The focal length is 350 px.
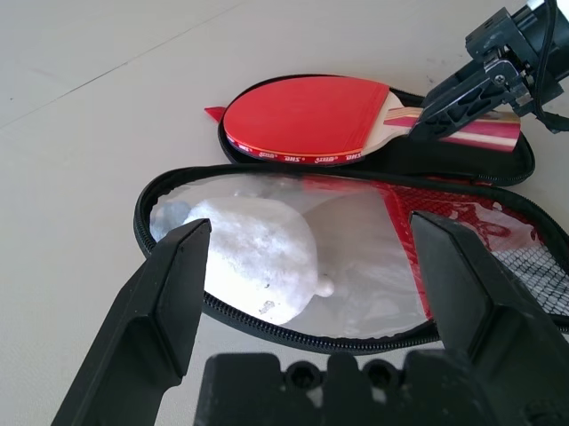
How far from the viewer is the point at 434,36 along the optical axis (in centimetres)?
44.4

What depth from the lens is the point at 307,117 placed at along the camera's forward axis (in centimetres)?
31.0

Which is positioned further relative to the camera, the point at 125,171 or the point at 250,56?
the point at 250,56

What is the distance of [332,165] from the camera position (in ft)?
0.917

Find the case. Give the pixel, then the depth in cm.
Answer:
(462, 169), 27.5 cm

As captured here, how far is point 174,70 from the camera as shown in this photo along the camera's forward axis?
16.20 inches

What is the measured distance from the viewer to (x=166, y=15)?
50.8 centimetres

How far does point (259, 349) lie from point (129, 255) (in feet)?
0.388

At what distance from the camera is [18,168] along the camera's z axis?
311 mm

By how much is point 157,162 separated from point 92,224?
0.078 m

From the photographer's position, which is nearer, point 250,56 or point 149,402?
point 149,402

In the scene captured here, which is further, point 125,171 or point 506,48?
point 125,171

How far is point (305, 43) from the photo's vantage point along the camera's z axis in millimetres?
443

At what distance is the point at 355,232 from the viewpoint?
0.835 feet

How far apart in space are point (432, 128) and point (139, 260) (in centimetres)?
24.3

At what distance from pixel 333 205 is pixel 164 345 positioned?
204 mm

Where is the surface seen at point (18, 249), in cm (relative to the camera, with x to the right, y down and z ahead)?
(-19.7, 2.7, 25.6)

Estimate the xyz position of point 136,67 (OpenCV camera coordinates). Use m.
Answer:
(-0.177, -0.175, 0.417)
